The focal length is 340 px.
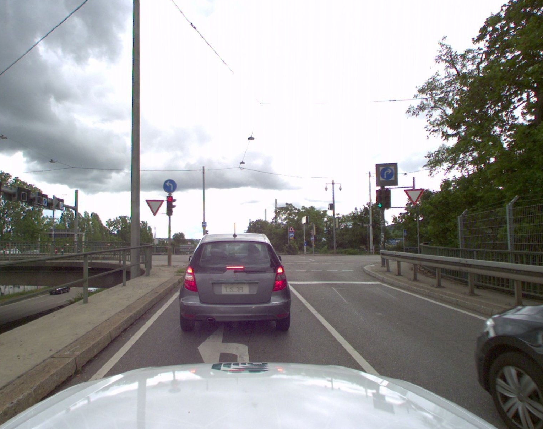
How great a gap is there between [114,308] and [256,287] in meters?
2.86

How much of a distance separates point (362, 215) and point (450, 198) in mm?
33141

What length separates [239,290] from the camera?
5.08 metres

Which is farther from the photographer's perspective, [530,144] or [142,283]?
[530,144]

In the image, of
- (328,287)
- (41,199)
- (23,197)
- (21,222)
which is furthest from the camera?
(21,222)

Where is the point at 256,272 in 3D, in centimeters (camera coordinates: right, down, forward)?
(-24, 86, 517)

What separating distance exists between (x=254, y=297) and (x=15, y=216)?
281 ft

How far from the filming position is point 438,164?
2139 cm

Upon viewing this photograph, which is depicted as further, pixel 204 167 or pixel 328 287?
pixel 204 167

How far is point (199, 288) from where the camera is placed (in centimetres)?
494

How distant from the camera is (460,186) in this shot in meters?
18.0

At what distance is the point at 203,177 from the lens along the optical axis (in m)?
46.4

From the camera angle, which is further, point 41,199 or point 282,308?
point 41,199

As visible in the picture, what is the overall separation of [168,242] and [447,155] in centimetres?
2789

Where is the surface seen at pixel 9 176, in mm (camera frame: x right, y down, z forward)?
(-60617, -8651, 74076)

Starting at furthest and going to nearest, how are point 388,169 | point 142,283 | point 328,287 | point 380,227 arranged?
point 380,227 > point 388,169 > point 328,287 > point 142,283

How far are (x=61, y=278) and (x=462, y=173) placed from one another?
2103 centimetres

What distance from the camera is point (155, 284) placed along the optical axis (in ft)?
29.6

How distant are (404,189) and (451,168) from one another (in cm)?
518

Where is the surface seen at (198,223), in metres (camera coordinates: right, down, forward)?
(-9.33, 1.13, 42.83)

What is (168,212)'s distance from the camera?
14.9 metres

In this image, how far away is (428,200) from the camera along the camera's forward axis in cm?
1794

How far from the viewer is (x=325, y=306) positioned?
7418 mm
